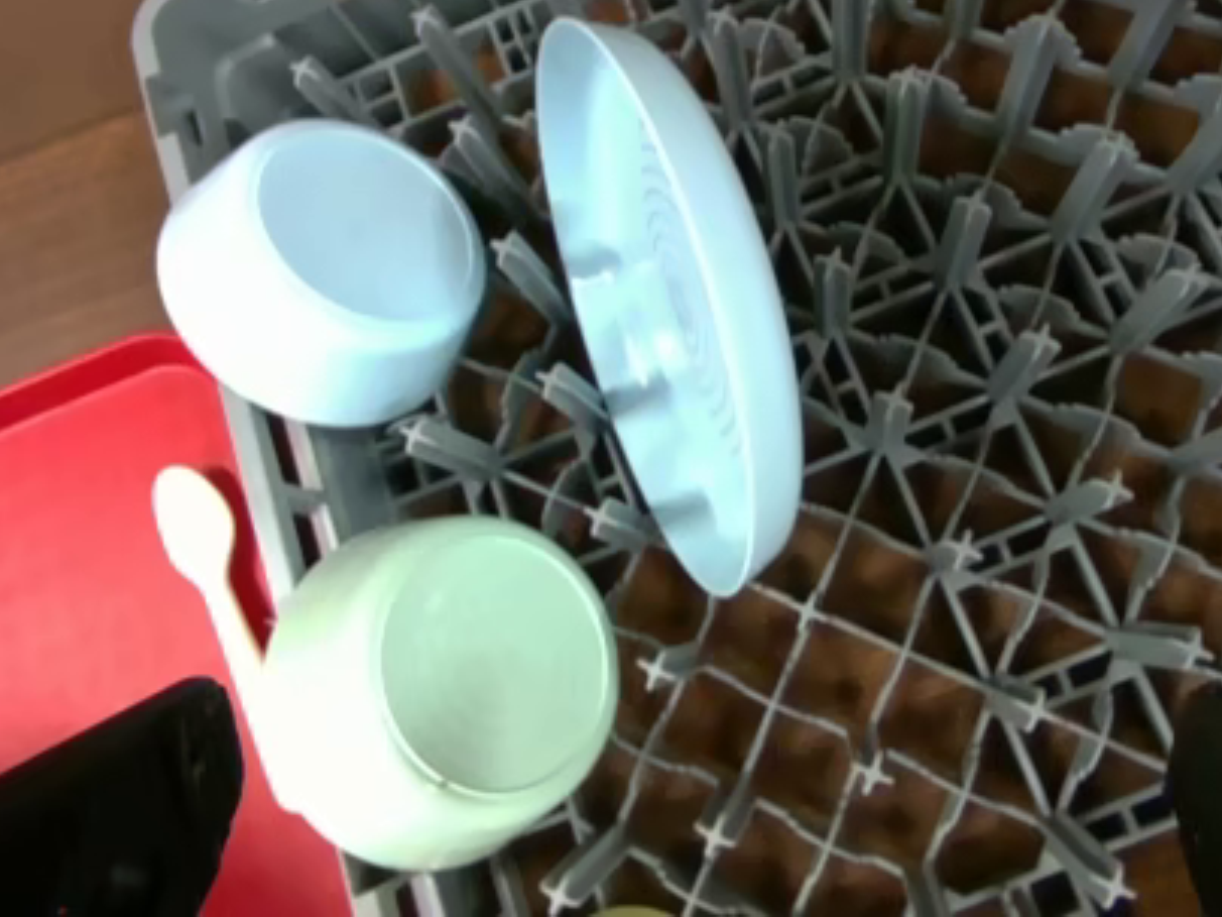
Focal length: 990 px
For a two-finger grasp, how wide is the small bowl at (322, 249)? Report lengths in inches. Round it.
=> 4 inches.
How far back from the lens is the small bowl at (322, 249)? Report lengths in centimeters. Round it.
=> 34 centimeters.
